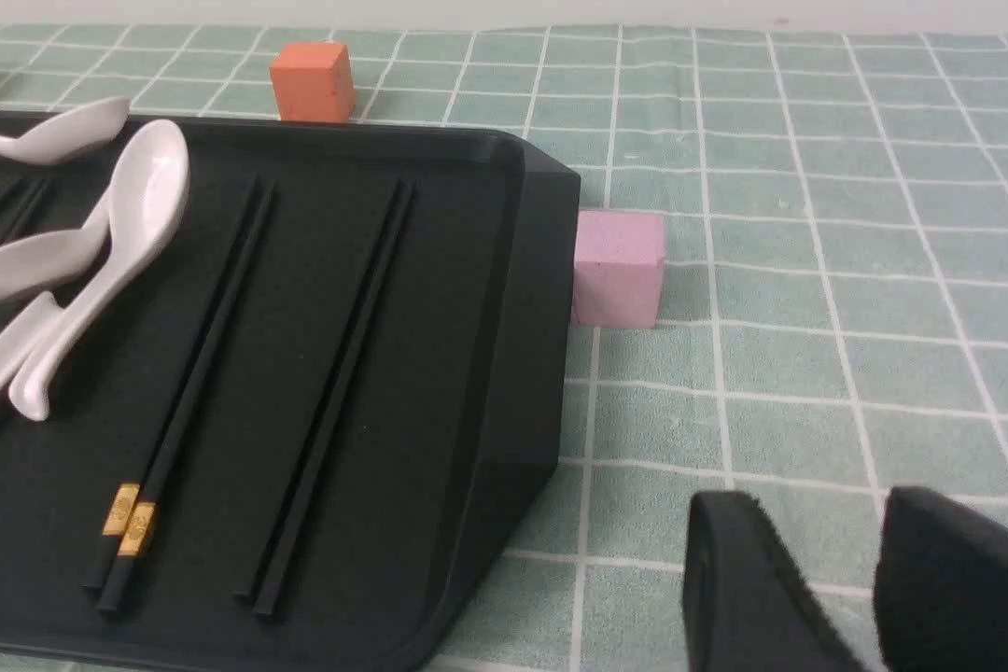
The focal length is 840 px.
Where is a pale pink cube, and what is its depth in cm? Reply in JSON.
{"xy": [616, 270], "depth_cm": 35.0}
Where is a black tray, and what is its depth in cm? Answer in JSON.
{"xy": [515, 308], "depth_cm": 33.2}
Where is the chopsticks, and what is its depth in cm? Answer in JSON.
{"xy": [189, 374], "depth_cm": 35.1}
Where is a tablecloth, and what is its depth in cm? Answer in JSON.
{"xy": [796, 308], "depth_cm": 37.6}
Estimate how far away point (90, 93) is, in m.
0.560
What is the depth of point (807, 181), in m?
0.450
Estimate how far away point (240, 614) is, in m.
0.273
